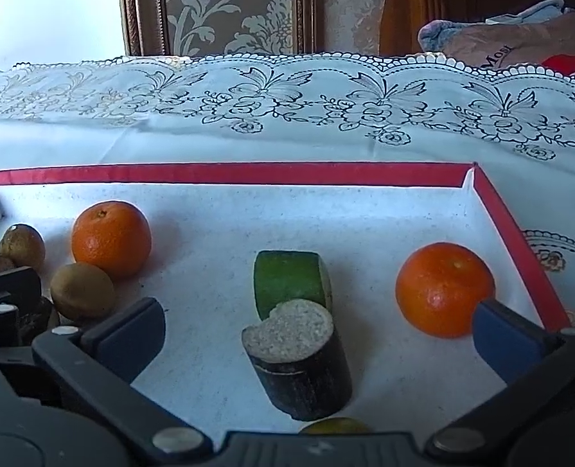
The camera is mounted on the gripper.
Assess if point column 551, row 16 is at a larger distance from the camera than point column 424, row 36.
yes
How far is point column 342, row 167 from me, looking through this camera (cm)?
26.7 cm
what is distance of point column 223, row 345 to the camera
Report lengths in cm.
20.6 cm
How far does point column 459, row 106 lie from the point of view of this shot (cm)?
42.1 cm
Please tell me whether point column 534, row 184 or point column 275, row 15 is farther from the camera.
point column 275, row 15
